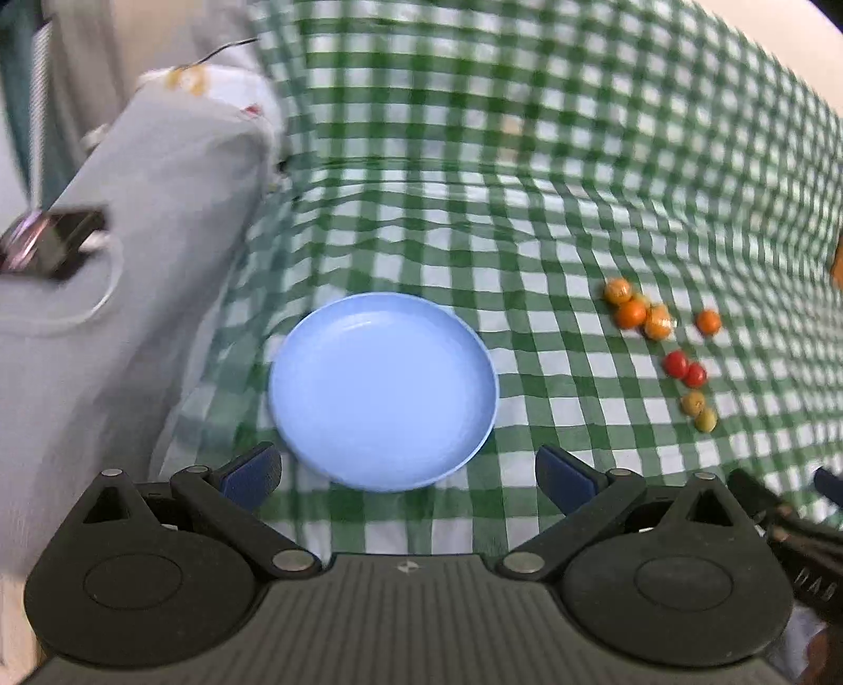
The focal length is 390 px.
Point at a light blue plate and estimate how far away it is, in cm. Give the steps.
Position in the image: (385, 390)
Opposite edges: (268, 392), (499, 392)
Size in pixels = 499 - 268 = 231 px
Physical size ≈ 19.5 cm
Depth = focal length · physical size / size in pixels = 390 · 19.5 / 231 = 32.9 cm
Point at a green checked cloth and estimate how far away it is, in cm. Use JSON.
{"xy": [527, 185], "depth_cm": 55.3}
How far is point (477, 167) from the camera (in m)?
0.572
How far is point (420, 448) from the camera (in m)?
0.315
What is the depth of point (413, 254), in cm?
44.3
